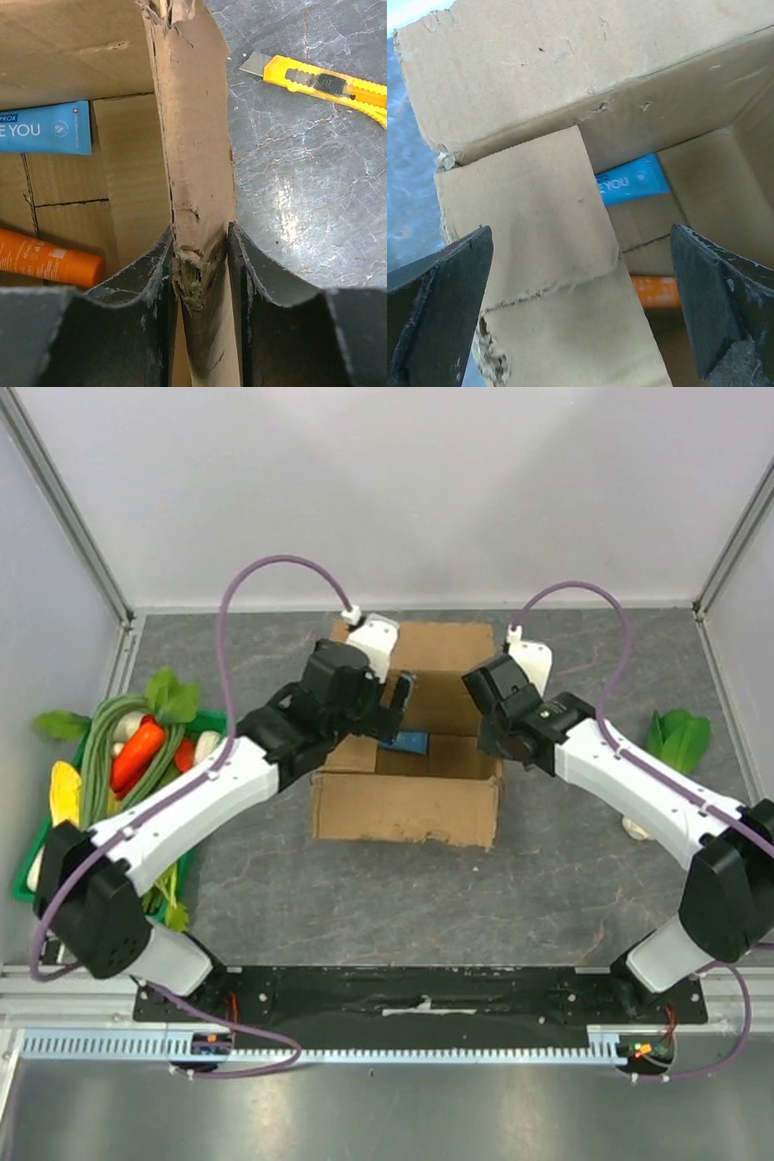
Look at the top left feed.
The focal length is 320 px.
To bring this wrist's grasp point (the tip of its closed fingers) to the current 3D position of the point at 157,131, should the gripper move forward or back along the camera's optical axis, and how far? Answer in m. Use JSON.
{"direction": "forward", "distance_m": 0.131}

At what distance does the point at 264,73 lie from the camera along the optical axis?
0.260 meters

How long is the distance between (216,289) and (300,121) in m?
0.192

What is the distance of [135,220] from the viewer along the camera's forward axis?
0.289 metres

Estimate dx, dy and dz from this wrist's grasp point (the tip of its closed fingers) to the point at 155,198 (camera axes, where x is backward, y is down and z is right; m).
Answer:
(-0.140, -0.014, -0.039)

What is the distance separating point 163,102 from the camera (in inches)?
3.94

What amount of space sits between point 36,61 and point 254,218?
20.4 cm

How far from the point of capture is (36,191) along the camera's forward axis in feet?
0.980

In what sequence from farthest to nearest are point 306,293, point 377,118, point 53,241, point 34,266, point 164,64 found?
point 53,241 → point 34,266 → point 377,118 → point 164,64 → point 306,293

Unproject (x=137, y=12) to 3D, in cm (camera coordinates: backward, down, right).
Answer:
(-11.2, -6.4, -2.0)

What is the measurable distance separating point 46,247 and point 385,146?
30.8cm

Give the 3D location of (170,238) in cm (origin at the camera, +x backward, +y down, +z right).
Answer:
(-12.4, 1.7, -0.9)

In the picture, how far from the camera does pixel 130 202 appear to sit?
0.947 ft

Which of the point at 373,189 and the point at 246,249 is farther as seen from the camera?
the point at 373,189

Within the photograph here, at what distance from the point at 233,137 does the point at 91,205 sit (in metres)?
0.143

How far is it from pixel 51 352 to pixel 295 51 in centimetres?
28.6

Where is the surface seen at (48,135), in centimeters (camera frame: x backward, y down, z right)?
(-26.8, -4.8, -12.1)

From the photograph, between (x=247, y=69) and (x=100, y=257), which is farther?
(x=100, y=257)

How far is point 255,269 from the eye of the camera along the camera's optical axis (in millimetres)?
91

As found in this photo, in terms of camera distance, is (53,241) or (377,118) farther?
(53,241)

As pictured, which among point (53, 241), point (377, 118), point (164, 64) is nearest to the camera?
point (164, 64)

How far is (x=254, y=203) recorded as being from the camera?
284 mm

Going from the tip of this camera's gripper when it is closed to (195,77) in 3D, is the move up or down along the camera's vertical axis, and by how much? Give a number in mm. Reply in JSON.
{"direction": "up", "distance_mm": 59}

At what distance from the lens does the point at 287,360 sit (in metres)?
0.054

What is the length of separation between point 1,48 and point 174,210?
0.106m

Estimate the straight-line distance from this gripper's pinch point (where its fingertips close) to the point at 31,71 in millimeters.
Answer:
128

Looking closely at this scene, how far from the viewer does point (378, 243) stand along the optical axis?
0.275 m
